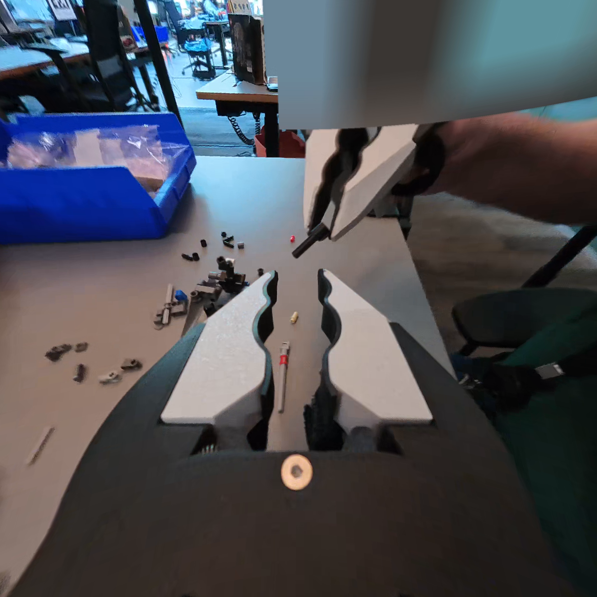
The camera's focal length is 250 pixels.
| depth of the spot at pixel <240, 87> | 1.37 metres. |
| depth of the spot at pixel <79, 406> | 0.21 metres. |
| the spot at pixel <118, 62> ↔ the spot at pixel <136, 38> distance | 1.03 metres. |
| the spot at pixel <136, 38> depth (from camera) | 2.40 metres. |
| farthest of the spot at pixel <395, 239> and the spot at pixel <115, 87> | The spot at pixel <115, 87>. |
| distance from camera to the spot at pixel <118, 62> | 1.80 metres. |
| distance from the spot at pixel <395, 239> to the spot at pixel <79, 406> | 0.39 metres. |
